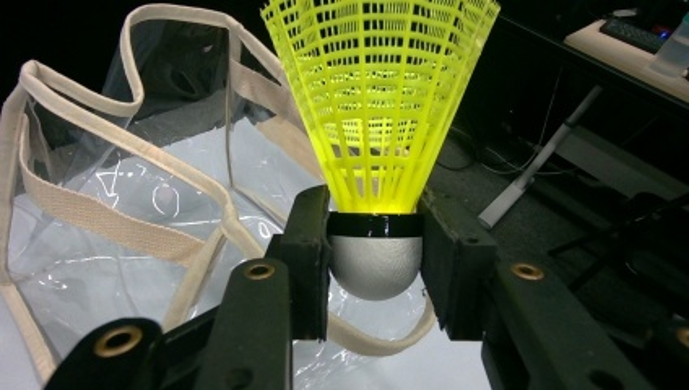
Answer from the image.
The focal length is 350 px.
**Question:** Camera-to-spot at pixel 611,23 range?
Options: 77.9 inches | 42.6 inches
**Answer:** 42.6 inches

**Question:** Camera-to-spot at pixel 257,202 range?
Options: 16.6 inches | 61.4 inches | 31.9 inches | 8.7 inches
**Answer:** 16.6 inches

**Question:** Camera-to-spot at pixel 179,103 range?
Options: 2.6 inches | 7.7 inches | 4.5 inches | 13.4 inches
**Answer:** 13.4 inches

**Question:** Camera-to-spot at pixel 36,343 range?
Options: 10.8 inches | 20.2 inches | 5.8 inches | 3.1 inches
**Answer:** 10.8 inches

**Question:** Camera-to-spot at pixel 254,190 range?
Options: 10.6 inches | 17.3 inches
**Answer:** 17.3 inches

